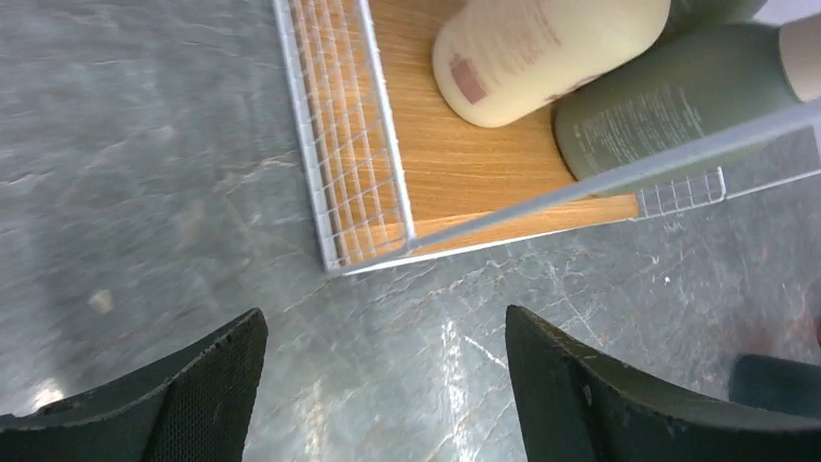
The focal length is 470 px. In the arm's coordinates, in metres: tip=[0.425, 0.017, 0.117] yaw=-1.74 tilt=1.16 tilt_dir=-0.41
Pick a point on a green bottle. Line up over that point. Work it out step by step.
Green bottle: pixel (733, 72)
Spot straight below the gripper: (285, 336)
Gap right in the picture ≈ 0.206 m
Gap up in the picture ≈ 0.145 m
Picture right, in the arm's axes = (cos(yaw), sin(yaw)) = (cos(-1.74), sin(-1.74)) = (-0.168, -0.986)
Picture up, in the arm's axes = (-sin(yaw), cos(yaw)) = (0.986, -0.168)
Move = gap right * picture right + gap up * picture up = 0.206 * (-0.168, -0.986) + 0.145 * (0.986, -0.168) = (0.108, -0.227) m
New position = tip + move = (0.425, 0.017) + (0.108, -0.227) = (0.533, -0.210) m
Distance to move = sqrt(0.108^2 + (-0.227)^2) = 0.251 m
Lined up already (within 0.02 m)? 0.251 >= 0.02, so no
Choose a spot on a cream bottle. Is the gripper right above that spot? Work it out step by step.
Cream bottle: pixel (520, 49)
Spot straight below the gripper: (285, 336)
Gap right in the picture ≈ 0.093 m
Gap up in the picture ≈ 0.150 m
Picture right, in the arm's axes = (cos(yaw), sin(yaw)) = (cos(-1.74), sin(-1.74)) = (-0.168, -0.986)
Picture up, in the arm's axes = (-sin(yaw), cos(yaw)) = (0.986, -0.168)
Move = gap right * picture right + gap up * picture up = 0.093 * (-0.168, -0.986) + 0.150 * (0.986, -0.168) = (0.132, -0.117) m
New position = tip + move = (0.425, 0.017) + (0.132, -0.117) = (0.557, -0.100) m
Distance to move = sqrt(0.132^2 + (-0.117)^2) = 0.176 m
Lined up (within 0.02 m)? 0.176 >= 0.02, so no
